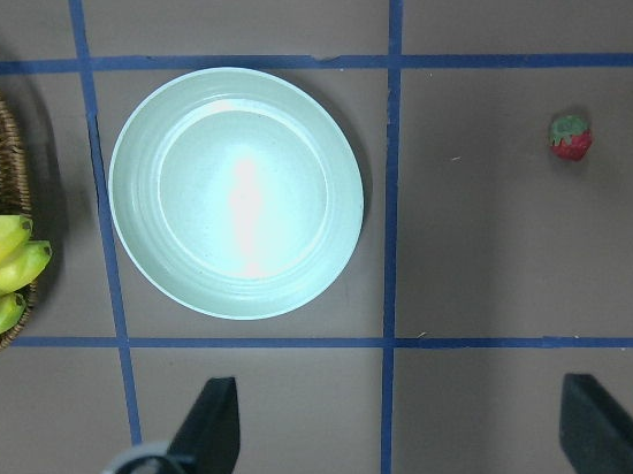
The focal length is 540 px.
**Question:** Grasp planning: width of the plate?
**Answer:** 197 mm

